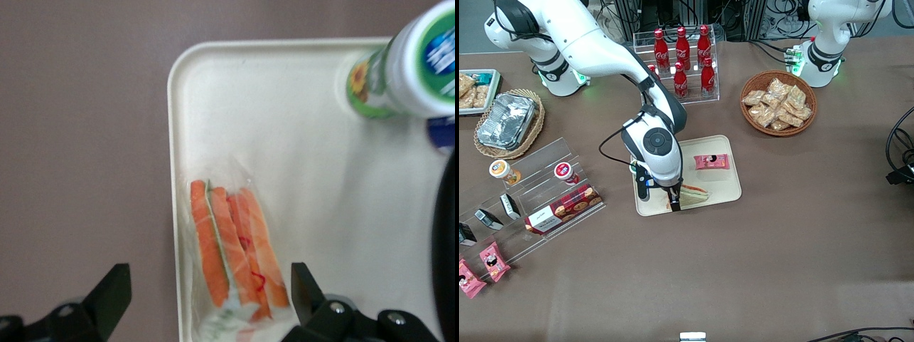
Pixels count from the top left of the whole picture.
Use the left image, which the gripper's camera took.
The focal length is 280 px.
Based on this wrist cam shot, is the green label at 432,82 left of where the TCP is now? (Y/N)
N.
